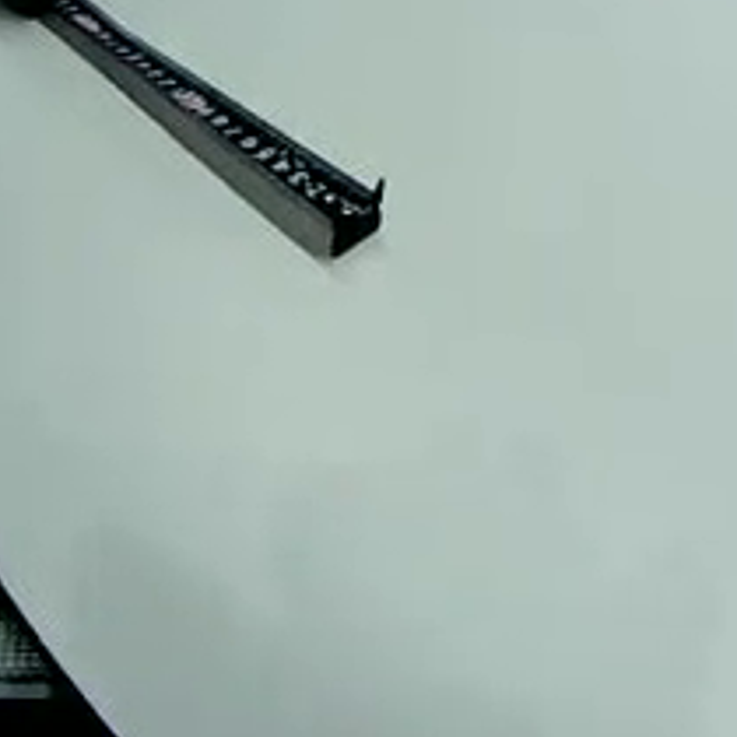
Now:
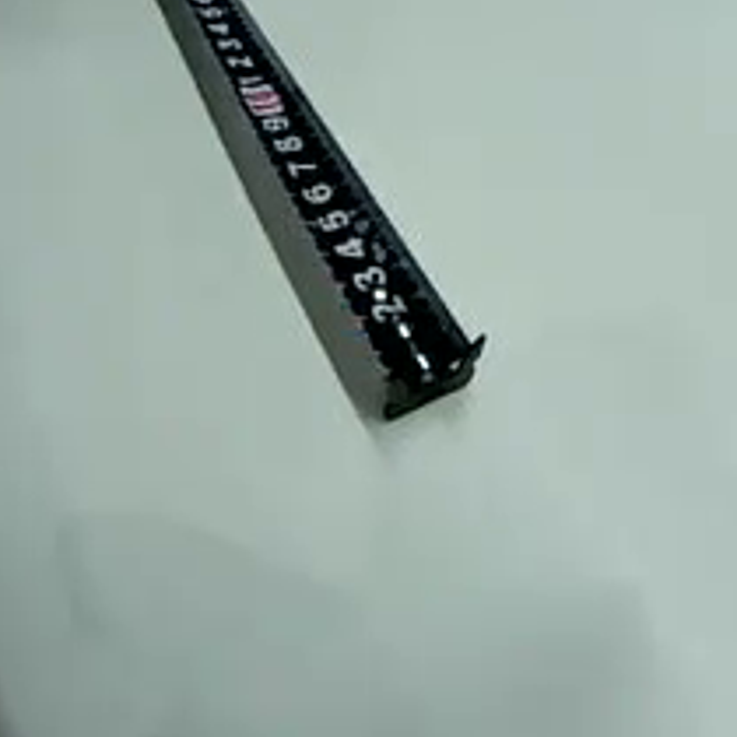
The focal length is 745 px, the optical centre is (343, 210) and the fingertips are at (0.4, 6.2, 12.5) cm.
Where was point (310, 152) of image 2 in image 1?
[234, 121]
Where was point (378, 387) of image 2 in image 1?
[324, 236]
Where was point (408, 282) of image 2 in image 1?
[323, 174]
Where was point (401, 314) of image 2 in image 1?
[324, 191]
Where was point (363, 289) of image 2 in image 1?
[298, 185]
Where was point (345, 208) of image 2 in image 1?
[270, 146]
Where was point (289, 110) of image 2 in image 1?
[210, 102]
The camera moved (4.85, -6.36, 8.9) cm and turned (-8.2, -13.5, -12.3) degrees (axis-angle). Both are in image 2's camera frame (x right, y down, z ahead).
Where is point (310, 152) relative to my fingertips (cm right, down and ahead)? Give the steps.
Same point in image 1: (234, 121)
Lens distortion: small
Corrected for the turn = (234, 121) rotated by (8.2, 13.5, 12.3) degrees = (443, 8)
Parallax in y = 8 - 152 = -144 px
Pixels from centre = 8 - 210 = -202 px
Depth = (focal length * move down - pixels from centre * move ahead) / parallax = (745 * (-6.36) - (-202) * 8.9) / (-144) = (-4738.2 - (-1797.8)) / (-144) = -2940.4 / (-144) = 20.4 cm
Right of the camera = (x - centre x) * depth / focal length = (310 - 343) * 20.4 / 745 = -0.9 cm
Down from the camera = (y - centre y) * depth / focal length = (152 - 210) * 20.4 / 745 = -1.6 cm
From the fingertips = (right, down, depth) - fingertips = (-0.9, -1.6, 20.4) - (0.4, 6.2, 12.5) = (-1.3, -7.8, 7.9) cm
Between the fingers? no
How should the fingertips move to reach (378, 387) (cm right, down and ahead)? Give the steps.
Same point in image 1: (324, 236)
Lens distortion: small
Corrected for the turn = (324, 236) rotated by (8.2, 13.5, 12.3) degrees = (508, 143)
Parallax in y = 143 - 387 = -244 px
Pixels from centre = 143 - 210 = -67 px
Depth = (focal length * move down - pixels from centre * move ahead) / parallax = (745 * (-6.36) - (-67) * 8.9) / (-244) = (-4738.2 - (-596.3)) / (-244) = -4141.9 / (-244) = 17.0 cm
Right of the camera = (x - centre x) * depth / focal length = (378 - 343) * 17.0 / 745 = 0.8 cm
Down from the camera = (y - centre y) * depth / focal length = (387 - 210) * 17.0 / 745 = 4.0 cm
From the fingertips = (right, down, depth) - fingertips = (0.8, 4.0, 17.0) - (0.4, 6.2, 12.5) = (0.4, -2.2, 4.5) cm
Between the fingers? no
